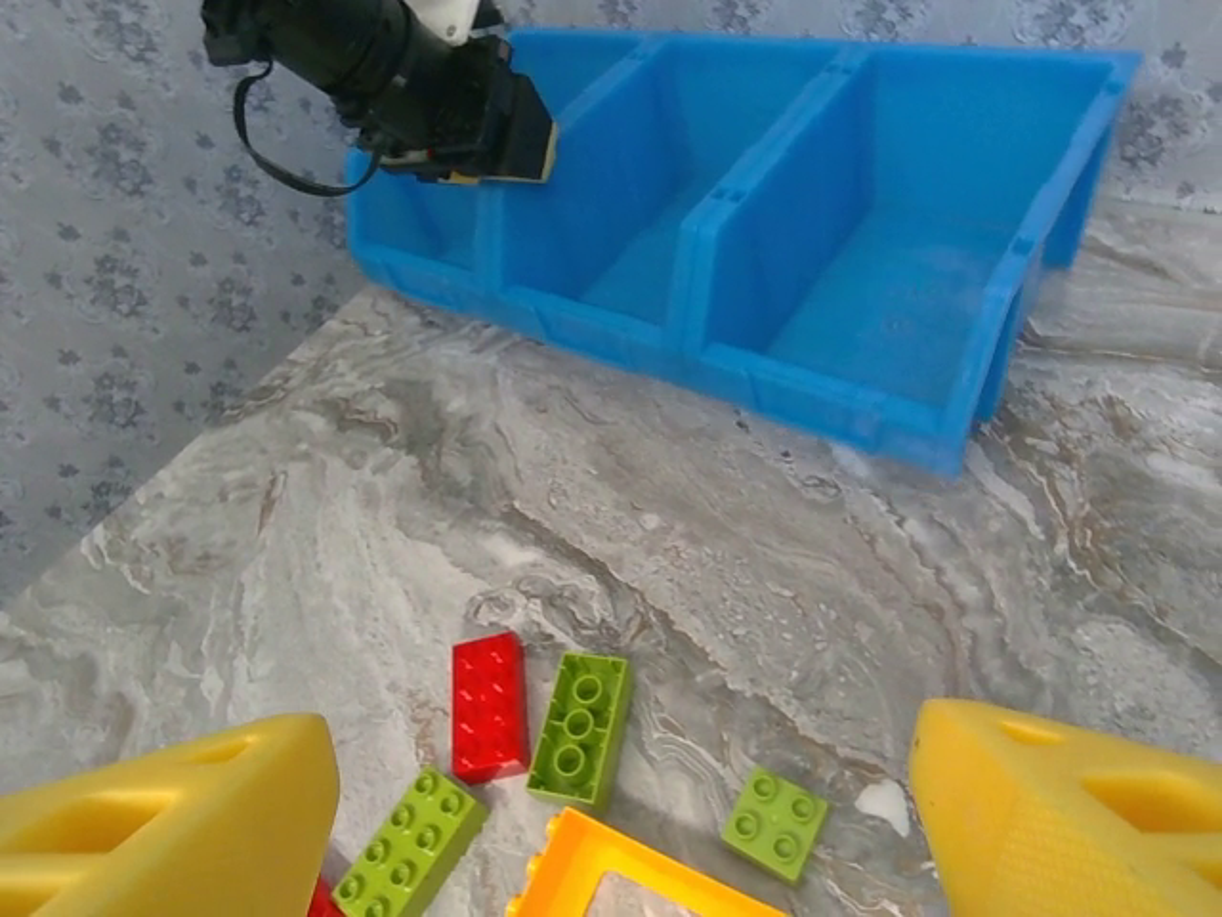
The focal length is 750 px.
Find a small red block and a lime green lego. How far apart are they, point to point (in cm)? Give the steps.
Small red block: pixel (489, 744), depth ~ 33.4 cm
Lime green lego: pixel (396, 877), depth ~ 30.7 cm
Offset across the image ~ 5.8 cm
Depth offset = 33.4 - 30.7 = 2.7 cm
Total distance = sqrt(offset across the image**2 + depth offset**2) = sqrt(5.8**2 + 2.7**2) = 6.4 cm
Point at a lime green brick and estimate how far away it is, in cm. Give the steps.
Pixel: (774, 826)
Edge pixels: (736, 805), (814, 844)
Apparent span = sqrt((814 - 736)**2 + (844 - 805)**2) = 87 px
Physical span ~ 3.2 cm
Depth = focal length * physical span / apparent span = 750 * 3.2 / 87 = 27.6 cm
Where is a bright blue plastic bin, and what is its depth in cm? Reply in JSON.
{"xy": [804, 230], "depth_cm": 45.5}
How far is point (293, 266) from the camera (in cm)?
64.0
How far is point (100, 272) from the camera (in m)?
0.523
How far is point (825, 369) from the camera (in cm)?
44.5
